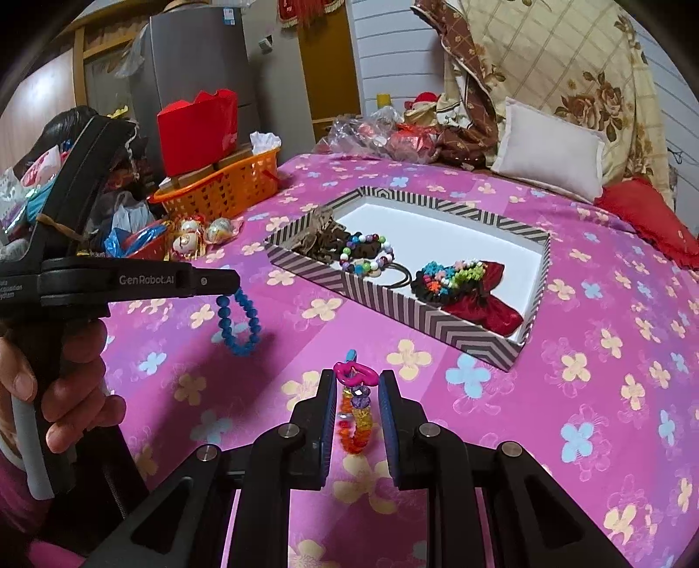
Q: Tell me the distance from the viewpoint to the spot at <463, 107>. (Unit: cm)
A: about 72.1 centimetres
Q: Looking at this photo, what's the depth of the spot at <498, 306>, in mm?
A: about 232 millimetres
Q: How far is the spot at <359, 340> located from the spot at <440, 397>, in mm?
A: about 91 millimetres
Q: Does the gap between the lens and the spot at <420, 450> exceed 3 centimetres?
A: yes
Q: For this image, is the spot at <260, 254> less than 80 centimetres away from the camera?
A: yes
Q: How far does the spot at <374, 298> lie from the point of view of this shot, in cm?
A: about 25.6 centimetres
